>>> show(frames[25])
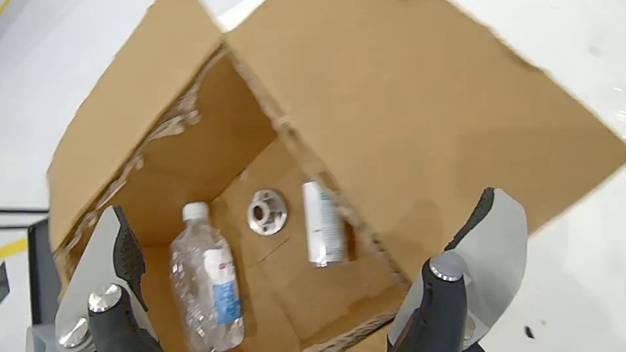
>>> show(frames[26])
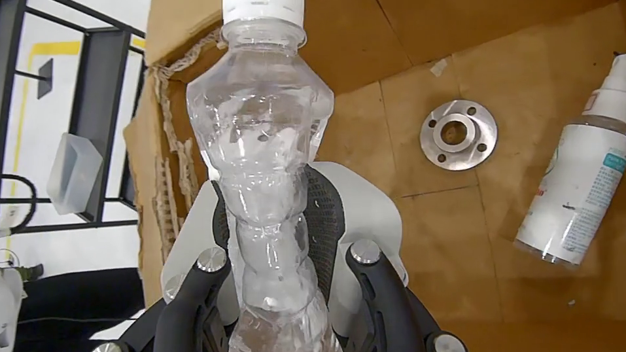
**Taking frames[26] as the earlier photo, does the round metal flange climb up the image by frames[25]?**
No.

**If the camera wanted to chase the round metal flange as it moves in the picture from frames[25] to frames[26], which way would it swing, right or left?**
Right.

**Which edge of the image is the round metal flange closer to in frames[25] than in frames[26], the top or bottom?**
Bottom.

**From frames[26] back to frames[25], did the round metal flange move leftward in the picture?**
Yes.

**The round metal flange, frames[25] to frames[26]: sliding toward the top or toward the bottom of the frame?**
Toward the top.

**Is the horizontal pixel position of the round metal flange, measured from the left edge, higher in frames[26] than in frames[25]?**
Yes.

